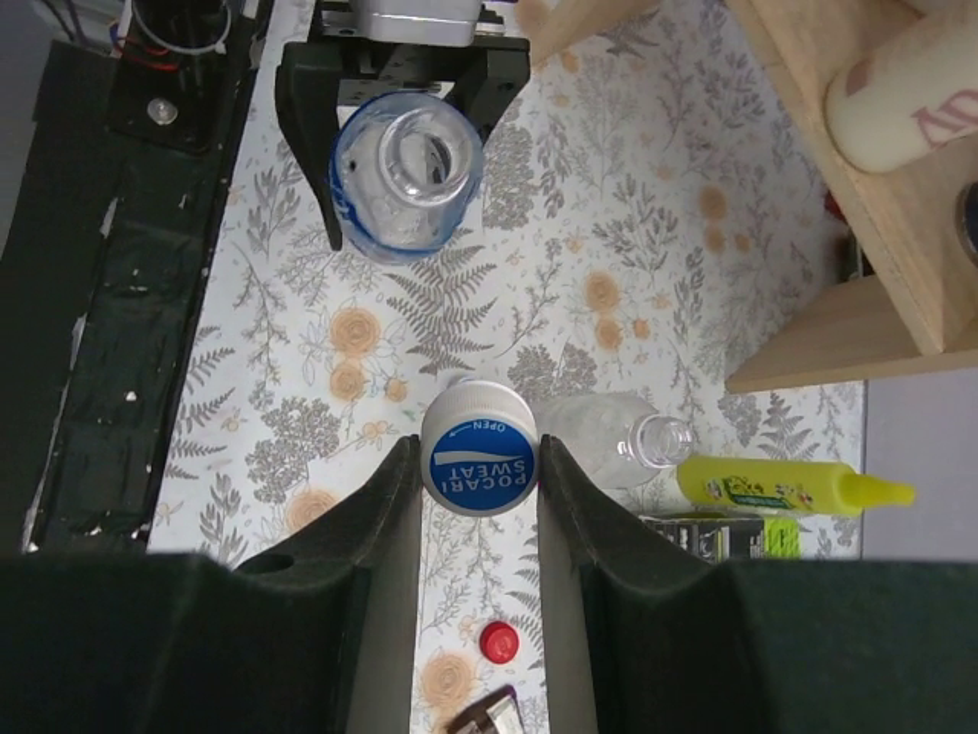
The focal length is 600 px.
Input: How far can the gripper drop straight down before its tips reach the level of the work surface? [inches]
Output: 13.5 inches.
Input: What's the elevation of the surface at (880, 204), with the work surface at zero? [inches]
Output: 8.5 inches.
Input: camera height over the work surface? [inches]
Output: 19.0 inches.
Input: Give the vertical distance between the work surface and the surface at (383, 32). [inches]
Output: 11.7 inches.
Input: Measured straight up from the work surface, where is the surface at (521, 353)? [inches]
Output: 0.0 inches.
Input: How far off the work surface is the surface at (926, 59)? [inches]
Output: 11.1 inches.
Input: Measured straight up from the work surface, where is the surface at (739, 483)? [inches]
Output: 3.1 inches.
